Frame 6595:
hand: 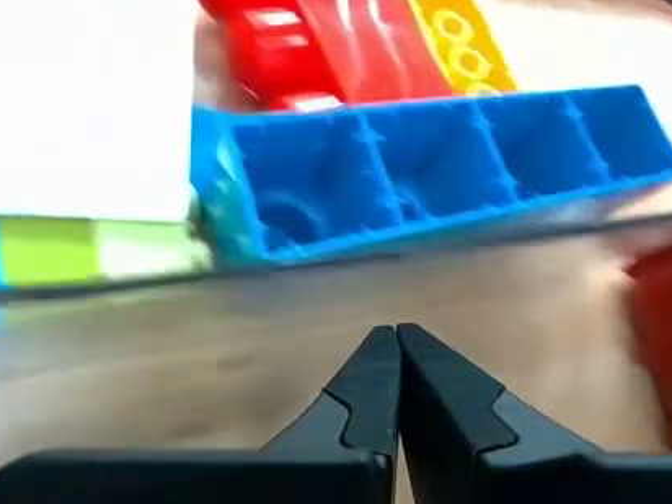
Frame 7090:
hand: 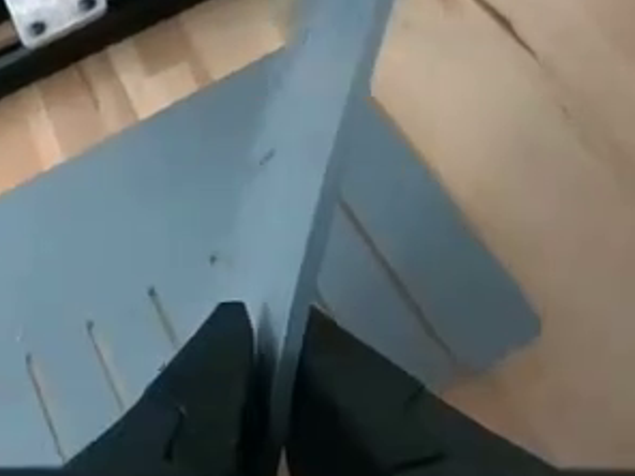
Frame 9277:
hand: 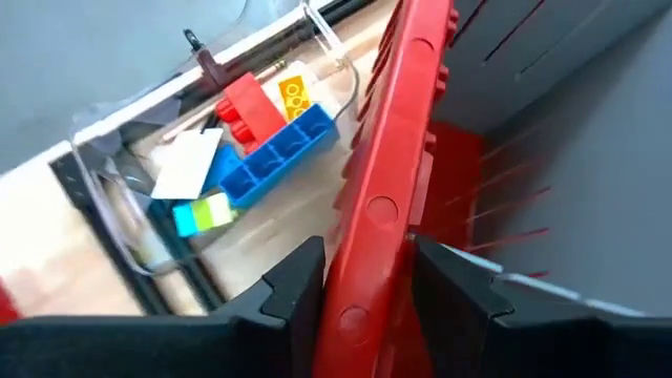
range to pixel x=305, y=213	0.412 m.
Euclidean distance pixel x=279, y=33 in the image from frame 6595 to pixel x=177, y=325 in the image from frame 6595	0.093 m.
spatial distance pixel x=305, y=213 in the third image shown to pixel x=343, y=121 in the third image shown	0.123 m.
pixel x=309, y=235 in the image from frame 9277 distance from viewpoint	0.410 m.
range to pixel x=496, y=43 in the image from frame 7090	0.356 m.
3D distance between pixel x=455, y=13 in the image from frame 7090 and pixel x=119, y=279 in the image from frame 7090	0.216 m.
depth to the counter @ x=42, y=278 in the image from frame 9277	0.383 m.
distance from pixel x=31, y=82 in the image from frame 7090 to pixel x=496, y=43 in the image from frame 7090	0.246 m.
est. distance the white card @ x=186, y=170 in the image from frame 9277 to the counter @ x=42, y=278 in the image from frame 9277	0.207 m.
